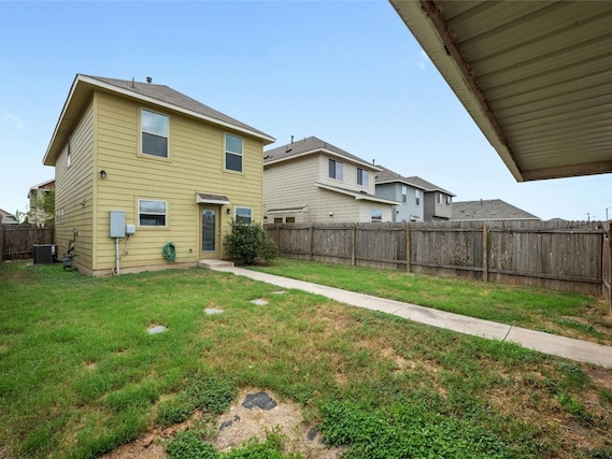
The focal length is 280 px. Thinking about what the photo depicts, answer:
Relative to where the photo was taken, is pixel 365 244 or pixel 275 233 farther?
pixel 275 233

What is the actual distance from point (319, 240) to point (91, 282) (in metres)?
7.91

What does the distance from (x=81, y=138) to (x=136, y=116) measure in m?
2.23

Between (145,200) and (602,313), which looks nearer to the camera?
(602,313)

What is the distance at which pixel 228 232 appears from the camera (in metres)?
10.4

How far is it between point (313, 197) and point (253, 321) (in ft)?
40.9

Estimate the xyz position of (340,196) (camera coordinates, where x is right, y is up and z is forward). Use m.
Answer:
(1.84, 1.82, 15.32)

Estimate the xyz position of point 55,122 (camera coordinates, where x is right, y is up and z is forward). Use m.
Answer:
(-10.05, 4.30, 10.71)

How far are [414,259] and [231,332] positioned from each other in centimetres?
721

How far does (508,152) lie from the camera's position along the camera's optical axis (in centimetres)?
488

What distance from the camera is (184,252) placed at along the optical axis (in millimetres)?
9239

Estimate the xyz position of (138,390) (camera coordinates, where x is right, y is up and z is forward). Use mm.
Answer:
(-1451, -1391, 2339)

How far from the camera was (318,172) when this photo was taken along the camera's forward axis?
16.0m

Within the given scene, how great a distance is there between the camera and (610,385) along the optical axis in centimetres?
275

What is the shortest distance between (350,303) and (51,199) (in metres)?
23.7

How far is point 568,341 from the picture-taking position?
12.3ft

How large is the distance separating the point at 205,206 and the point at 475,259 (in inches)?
343

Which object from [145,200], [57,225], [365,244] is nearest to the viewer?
[145,200]

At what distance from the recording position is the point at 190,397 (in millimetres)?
2314

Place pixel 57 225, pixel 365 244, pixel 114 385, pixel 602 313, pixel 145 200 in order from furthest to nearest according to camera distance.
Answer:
1. pixel 57 225
2. pixel 365 244
3. pixel 145 200
4. pixel 602 313
5. pixel 114 385

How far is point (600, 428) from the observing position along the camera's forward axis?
2.16 meters

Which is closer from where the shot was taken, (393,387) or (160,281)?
(393,387)

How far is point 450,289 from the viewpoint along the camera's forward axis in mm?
6615
